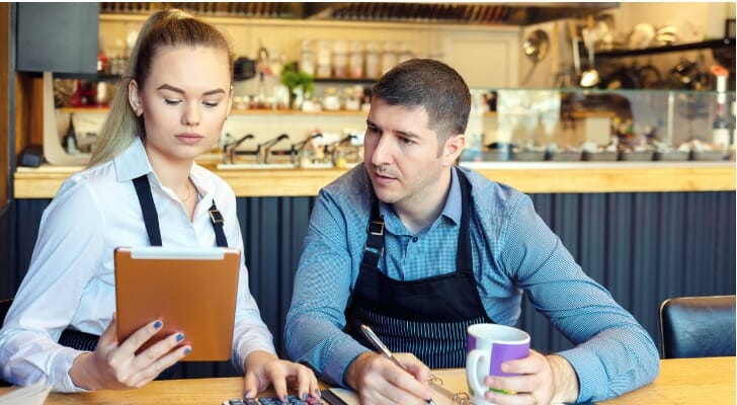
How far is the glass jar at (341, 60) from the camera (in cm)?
761.7
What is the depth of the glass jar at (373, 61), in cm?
764.1
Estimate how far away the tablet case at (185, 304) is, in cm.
138.0
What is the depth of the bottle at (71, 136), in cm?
509.4
